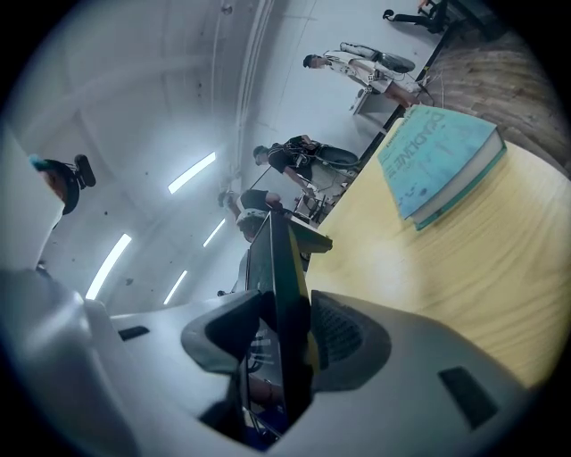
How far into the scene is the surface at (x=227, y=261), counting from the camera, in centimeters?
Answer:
452.7 centimeters, roughly.
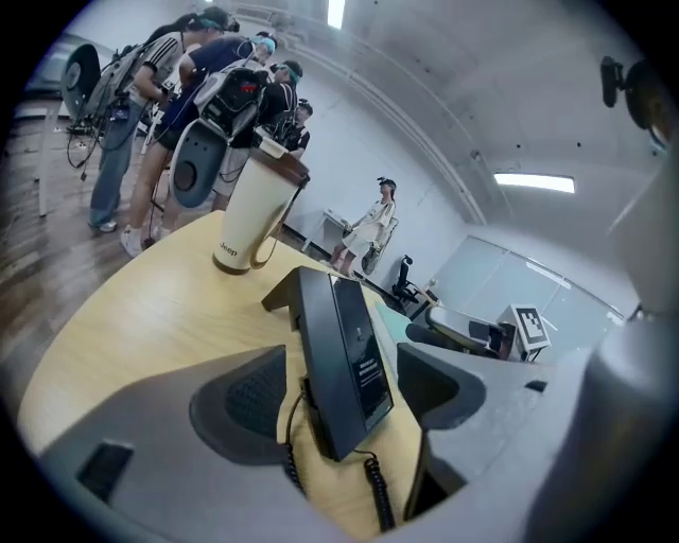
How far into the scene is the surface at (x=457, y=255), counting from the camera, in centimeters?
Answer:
313.3 centimeters, roughly.
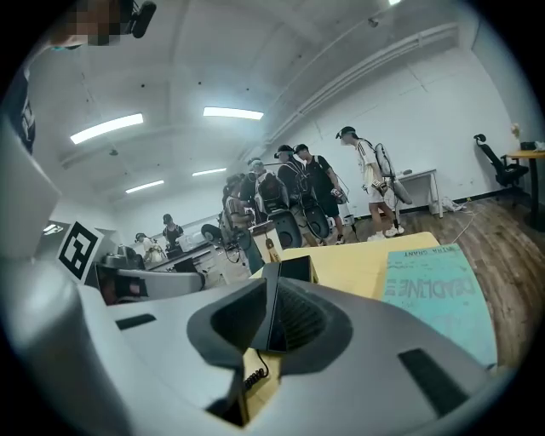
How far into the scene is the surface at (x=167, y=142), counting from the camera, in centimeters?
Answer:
259.6 centimeters, roughly.
